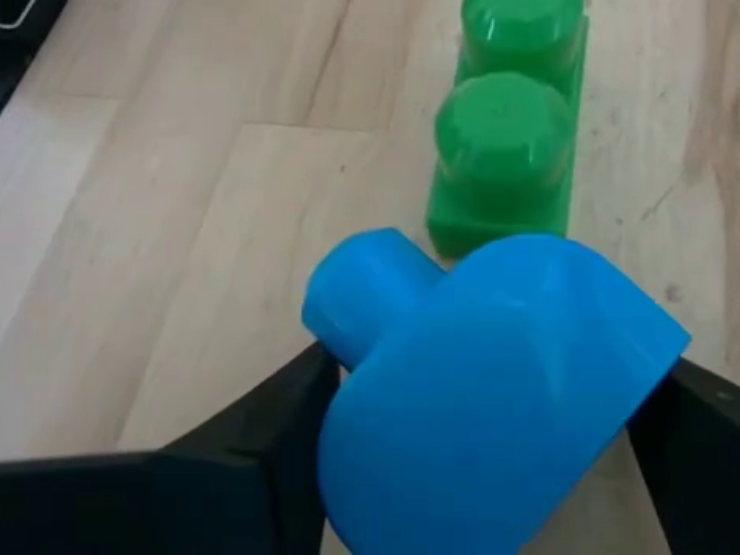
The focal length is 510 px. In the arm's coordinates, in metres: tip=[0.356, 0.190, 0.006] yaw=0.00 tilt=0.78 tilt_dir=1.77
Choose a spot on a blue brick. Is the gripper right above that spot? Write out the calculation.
Blue brick: pixel (486, 389)
Where the gripper would land: (481, 362)
Offset right in the picture ≈ 0.005 m
Offset up in the picture ≈ -0.013 m
Picture right, in the arm's axes = (cos(yaw), sin(yaw)) = (cos(0.00), sin(0.00)) = (1.000, 0.000)
Picture up, in the arm's axes = (-sin(yaw), cos(yaw)) = (0.000, 1.000)
Move = offset right * picture right + offset up * picture up = 0.005 * (1.000, 0.000) + (-0.013) * (0.000, 1.000) = (0.005, -0.013) m
Goal = tip + move = (0.356, 0.190) + (0.005, -0.013) = (0.361, 0.177) m
Distance to move = sqrt(0.005^2 + (-0.013)^2) = 0.014 m
Lined up (within 0.02 m)? 0.014 < 0.02, so yes
